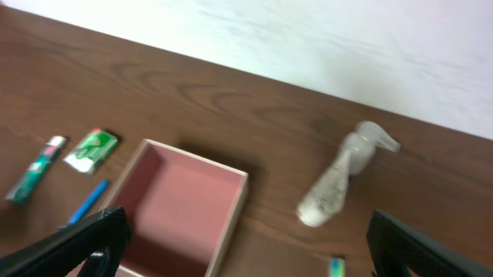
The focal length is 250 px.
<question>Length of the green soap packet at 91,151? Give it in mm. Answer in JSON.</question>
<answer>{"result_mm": 91}</answer>
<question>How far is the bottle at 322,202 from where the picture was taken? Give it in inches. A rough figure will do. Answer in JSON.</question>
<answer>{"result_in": 12}</answer>
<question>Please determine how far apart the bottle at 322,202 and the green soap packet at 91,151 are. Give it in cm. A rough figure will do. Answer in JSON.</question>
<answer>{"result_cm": 45}</answer>
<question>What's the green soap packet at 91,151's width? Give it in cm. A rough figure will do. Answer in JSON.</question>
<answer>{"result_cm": 6}</answer>
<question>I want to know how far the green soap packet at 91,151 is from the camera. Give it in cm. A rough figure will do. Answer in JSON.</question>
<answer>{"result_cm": 50}</answer>
